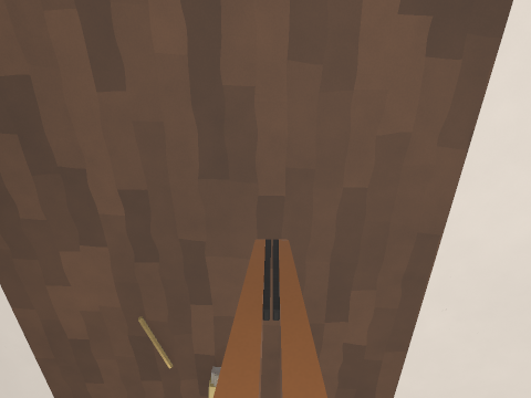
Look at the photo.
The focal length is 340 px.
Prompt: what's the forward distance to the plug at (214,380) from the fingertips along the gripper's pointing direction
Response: Approximately 8.5 centimeters.

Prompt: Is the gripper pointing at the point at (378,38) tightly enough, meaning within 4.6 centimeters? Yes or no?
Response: No.

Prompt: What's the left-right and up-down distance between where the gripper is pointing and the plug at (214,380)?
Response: Left 5.2 centimeters, then down 21.4 centimeters.

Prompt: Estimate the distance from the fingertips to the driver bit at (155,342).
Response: Approximately 22.0 centimeters.

